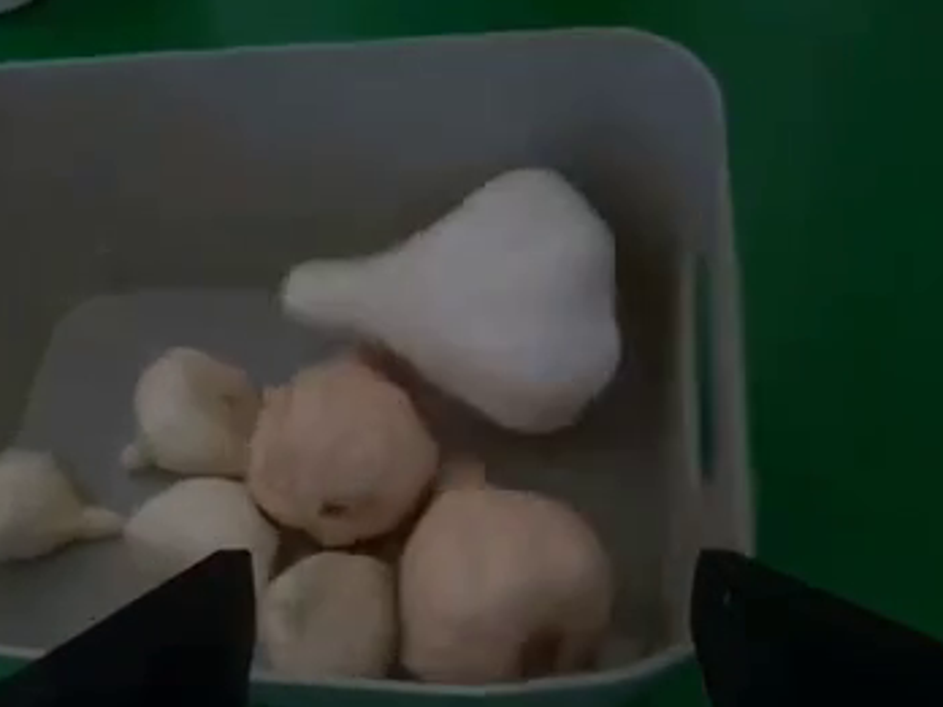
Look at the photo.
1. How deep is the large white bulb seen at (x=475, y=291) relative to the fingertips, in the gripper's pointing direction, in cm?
10.8
